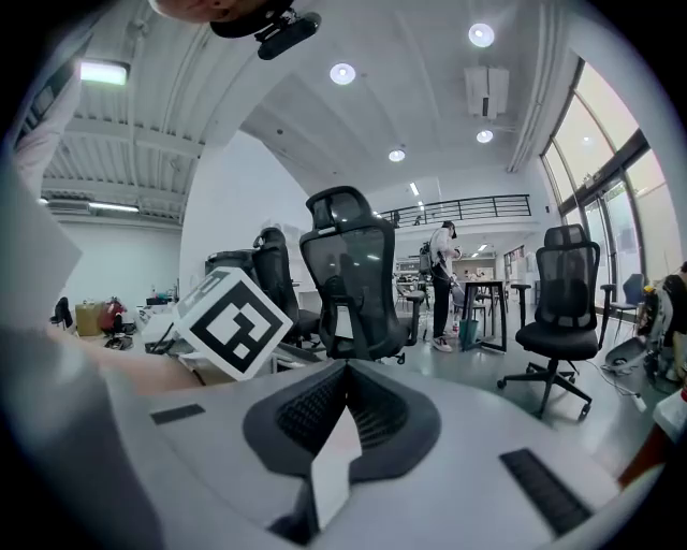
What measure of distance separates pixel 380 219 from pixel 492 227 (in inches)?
224.57

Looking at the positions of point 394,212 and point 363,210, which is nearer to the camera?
point 363,210

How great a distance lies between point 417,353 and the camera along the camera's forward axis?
59.59 inches

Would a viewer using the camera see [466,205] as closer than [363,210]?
No

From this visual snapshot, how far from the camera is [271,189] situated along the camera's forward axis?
2.685 metres

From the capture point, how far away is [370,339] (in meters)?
0.746

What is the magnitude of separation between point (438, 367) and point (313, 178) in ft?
23.285

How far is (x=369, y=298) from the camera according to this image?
737mm

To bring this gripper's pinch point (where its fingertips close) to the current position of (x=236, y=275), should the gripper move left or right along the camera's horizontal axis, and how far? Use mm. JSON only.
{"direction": "left", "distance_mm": 76}

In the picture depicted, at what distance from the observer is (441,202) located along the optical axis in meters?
4.642

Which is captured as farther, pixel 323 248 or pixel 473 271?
pixel 473 271

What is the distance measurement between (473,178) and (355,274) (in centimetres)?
620.6

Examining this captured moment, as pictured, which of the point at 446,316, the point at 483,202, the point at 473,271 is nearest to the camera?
the point at 446,316

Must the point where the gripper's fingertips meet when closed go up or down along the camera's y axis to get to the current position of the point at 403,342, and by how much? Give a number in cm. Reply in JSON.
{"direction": "down", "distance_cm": 26.9}

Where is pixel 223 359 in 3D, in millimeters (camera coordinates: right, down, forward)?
(-84, 54, 87)

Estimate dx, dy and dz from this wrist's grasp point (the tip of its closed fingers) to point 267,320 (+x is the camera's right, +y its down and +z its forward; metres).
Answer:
(-0.056, -0.021, 0.012)

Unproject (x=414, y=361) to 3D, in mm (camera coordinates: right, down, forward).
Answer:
(632, 769, 1360)

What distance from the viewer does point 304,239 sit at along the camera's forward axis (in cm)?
80.5

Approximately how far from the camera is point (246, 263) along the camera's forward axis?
122.4 cm

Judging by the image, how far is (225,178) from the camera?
1.871 m

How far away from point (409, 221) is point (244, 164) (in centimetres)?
518.6

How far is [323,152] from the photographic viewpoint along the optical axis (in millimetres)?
4776

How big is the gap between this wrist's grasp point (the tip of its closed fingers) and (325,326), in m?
0.843

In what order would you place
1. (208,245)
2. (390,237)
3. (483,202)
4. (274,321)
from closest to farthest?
(274,321) < (390,237) < (208,245) < (483,202)

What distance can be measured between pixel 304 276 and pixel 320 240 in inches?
99.20

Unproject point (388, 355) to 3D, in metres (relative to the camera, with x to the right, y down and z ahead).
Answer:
(0.193, 0.359, 0.716)

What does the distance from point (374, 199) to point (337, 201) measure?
605.9 cm
